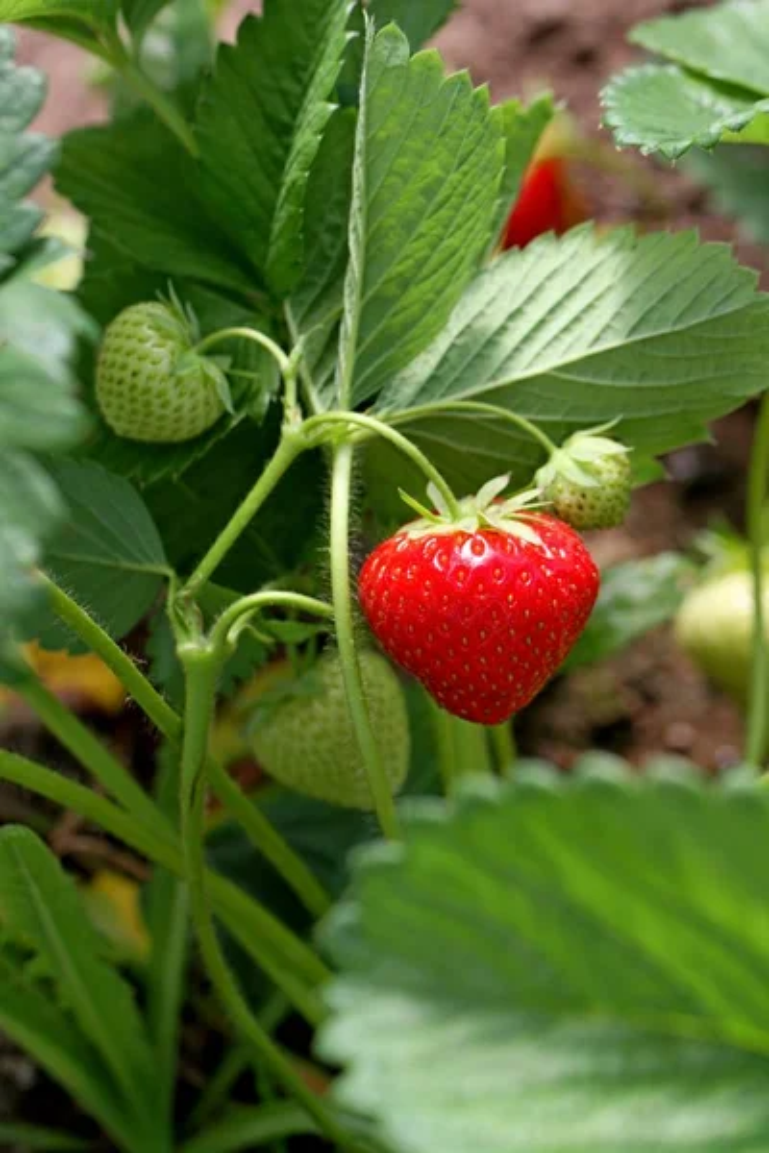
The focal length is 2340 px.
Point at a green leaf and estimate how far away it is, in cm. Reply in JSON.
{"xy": [414, 210], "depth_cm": 33.3}
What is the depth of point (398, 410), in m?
0.349
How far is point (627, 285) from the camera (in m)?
0.349
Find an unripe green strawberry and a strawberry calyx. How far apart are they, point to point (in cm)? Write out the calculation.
Unripe green strawberry: at (331, 736), depth ≈ 36.1 cm
Strawberry calyx: at (477, 512), depth ≈ 32.0 cm
Difference in the image plane ≈ 4.0 cm
Depth difference = 36.1 − 32.0 = 4.1 cm
Total distance = √(difference in the image plane² + depth difference²) = √(4.0² + 4.1²) = 5.7 cm
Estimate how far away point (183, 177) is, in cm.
37.5
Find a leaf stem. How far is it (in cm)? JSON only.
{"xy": [197, 883], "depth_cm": 32.6}
